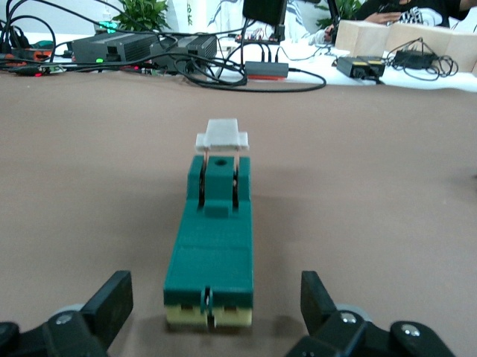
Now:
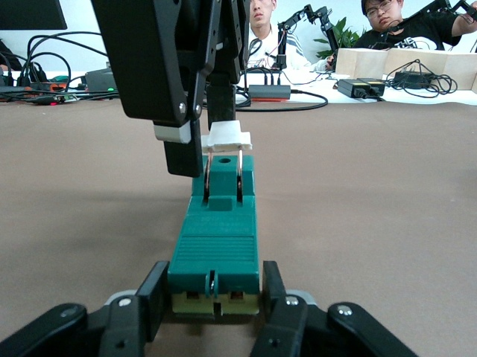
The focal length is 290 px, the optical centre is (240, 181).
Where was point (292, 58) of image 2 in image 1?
[291, 28]
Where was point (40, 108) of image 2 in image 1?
[24, 80]
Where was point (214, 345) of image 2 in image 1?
out of view
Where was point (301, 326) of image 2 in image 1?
on the gripper
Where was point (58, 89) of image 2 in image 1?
[43, 58]
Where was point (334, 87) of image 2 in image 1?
[333, 64]
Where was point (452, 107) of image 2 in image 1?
[451, 94]
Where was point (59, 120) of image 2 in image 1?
[46, 96]
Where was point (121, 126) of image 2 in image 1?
[111, 104]
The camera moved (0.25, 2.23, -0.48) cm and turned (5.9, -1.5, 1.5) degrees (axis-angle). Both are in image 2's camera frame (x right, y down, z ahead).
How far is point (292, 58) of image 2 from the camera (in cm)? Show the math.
Same point in image 1: (291, 28)
Lens distortion: small
Corrected for the turn = (291, 28) rotated by (-5.9, 1.5, -1.5) degrees = (293, 62)
Disparity in y = 62 - 58 = 4 px, too small to triangulate
Depth by eye ~ 144.4 cm
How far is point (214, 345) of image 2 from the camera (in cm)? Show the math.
Same point in image 1: out of view, so can't triangulate
Depth by eye ~ 13.0 cm
